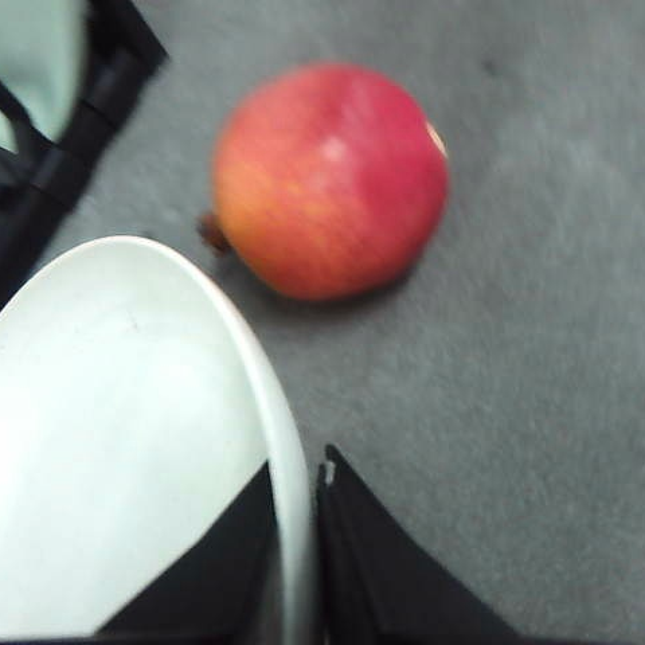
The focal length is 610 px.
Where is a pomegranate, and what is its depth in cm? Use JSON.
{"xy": [331, 180], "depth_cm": 17.7}
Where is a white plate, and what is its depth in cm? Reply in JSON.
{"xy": [113, 457], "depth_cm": 19.9}
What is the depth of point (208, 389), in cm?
17.3
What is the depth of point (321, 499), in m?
0.105
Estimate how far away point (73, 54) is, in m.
0.275
